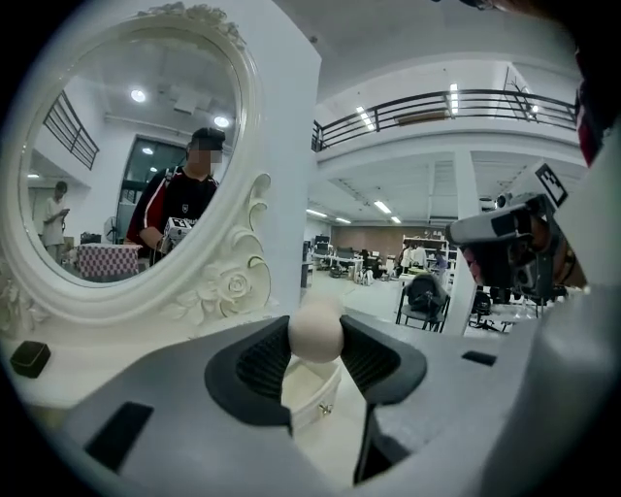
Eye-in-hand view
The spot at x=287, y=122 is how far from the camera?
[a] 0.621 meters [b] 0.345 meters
b
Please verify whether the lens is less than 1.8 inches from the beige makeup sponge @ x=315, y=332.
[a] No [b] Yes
a
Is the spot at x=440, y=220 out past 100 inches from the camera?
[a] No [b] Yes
b
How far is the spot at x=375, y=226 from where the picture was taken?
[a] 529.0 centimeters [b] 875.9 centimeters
a
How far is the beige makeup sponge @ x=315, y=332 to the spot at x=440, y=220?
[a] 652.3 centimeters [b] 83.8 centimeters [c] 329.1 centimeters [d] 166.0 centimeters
a
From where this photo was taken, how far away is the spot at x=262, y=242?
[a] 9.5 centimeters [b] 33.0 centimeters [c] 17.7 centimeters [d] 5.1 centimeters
b
